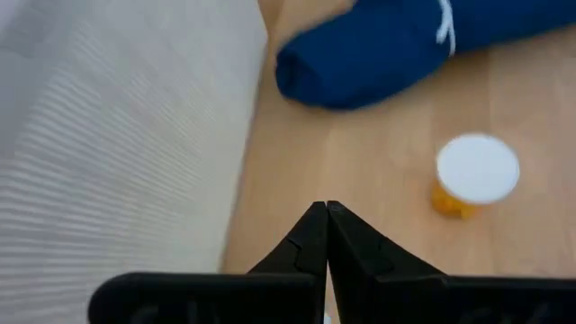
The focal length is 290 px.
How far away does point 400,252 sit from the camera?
0.217 feet

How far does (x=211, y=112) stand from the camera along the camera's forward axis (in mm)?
250

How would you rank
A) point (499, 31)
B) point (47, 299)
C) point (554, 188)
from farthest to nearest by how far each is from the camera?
point (499, 31)
point (554, 188)
point (47, 299)

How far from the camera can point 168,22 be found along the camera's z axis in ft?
0.623

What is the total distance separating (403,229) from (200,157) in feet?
0.584

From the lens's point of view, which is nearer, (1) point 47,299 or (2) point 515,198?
(1) point 47,299

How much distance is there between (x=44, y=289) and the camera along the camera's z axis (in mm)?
125

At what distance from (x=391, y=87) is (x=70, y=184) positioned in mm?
254

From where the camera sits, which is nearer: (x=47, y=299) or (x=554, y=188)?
(x=47, y=299)

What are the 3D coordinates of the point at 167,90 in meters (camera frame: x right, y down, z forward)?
(-0.082, -0.050, 0.195)

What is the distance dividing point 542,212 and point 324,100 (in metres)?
0.196

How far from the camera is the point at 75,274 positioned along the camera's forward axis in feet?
0.454

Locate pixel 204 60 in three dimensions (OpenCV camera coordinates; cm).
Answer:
(-7.0, -8.4, 23.6)

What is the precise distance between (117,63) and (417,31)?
0.731ft

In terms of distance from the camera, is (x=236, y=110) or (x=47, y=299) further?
(x=236, y=110)

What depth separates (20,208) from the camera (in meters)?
0.114

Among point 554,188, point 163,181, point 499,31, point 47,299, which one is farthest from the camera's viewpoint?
point 499,31

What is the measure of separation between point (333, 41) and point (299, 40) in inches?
1.29

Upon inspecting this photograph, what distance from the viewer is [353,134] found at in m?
0.288

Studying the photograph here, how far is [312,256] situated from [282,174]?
0.746 ft

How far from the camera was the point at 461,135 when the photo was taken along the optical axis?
0.258 meters

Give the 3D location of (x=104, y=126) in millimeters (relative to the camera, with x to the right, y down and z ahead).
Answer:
(-95, -20, 148)

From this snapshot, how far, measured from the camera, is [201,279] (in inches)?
1.39
